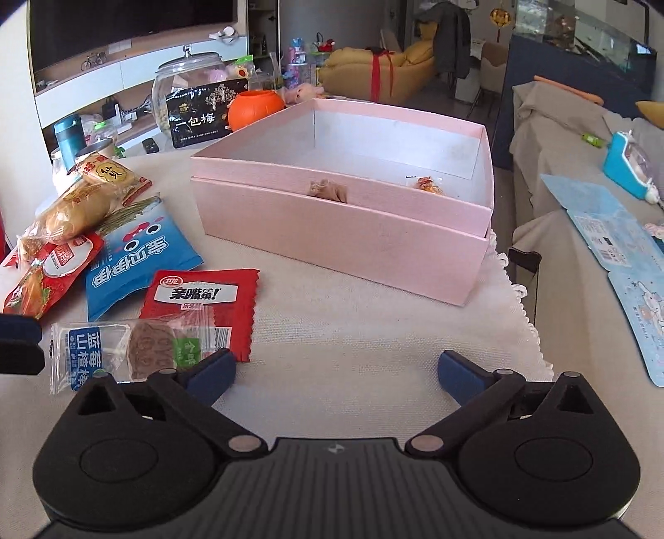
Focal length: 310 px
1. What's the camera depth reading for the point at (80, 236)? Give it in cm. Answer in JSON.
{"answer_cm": 19.8}
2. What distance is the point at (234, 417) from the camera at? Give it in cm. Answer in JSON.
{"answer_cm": 12.8}
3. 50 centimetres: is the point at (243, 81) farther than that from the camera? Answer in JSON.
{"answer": true}
